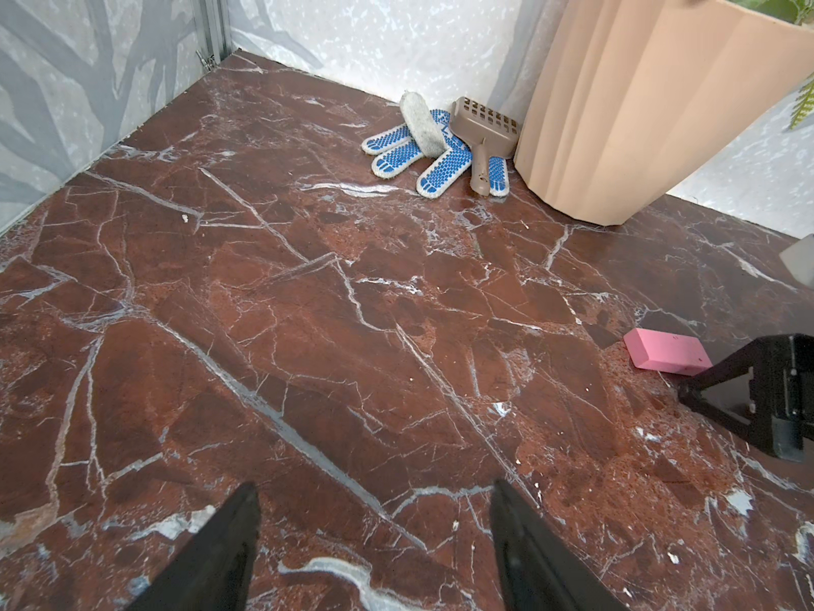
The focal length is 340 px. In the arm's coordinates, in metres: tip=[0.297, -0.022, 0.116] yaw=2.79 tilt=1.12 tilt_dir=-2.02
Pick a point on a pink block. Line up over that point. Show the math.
Pink block: at (671, 353)
Going straight down, the gripper lands at: (328, 541)
Gap right in the picture ≈ 0.269 m
Gap up in the picture ≈ 0.120 m
Picture right, in the arm's axes = (cos(yaw), sin(yaw)) = (cos(2.79), sin(2.79)) = (-0.939, 0.344)
Picture up, in the arm's axes = (-sin(yaw), cos(yaw)) = (-0.344, -0.939)
Move = gap right · picture right + gap up · picture up = 0.269 · (-0.939, 0.344) + 0.120 · (-0.344, -0.939) = (-0.294, -0.020) m
Target = tip + move = (0.297, -0.022) + (-0.294, -0.020) = (0.003, -0.042) m
Length of the move = √((-0.294)² + (-0.020)²) = 0.295 m
Lined up to begin with (within 0.02 m)? 0.295 ≥ 0.02, so no
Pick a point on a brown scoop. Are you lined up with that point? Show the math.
Brown scoop: at (484, 128)
Going straight down, the gripper lands at: (328, 541)
Gap right in the picture ≈ 0.154 m
Gap up in the picture ≈ 0.379 m
Picture right, in the arm's axes = (cos(yaw), sin(yaw)) = (cos(2.79), sin(2.79)) = (-0.939, 0.344)
Picture up, in the arm's axes = (-sin(yaw), cos(yaw)) = (-0.344, -0.939)
Move = gap right · picture right + gap up · picture up = 0.154 · (-0.939, 0.344) + 0.379 · (-0.344, -0.939) = (-0.275, -0.303) m
Target = tip + move = (0.297, -0.022) + (-0.275, -0.303) = (0.022, -0.325) m
Length of the move = √((-0.275)² + (-0.303)²) = 0.409 m
Lined up (within 0.02 m)? 0.409 ≥ 0.02, so no
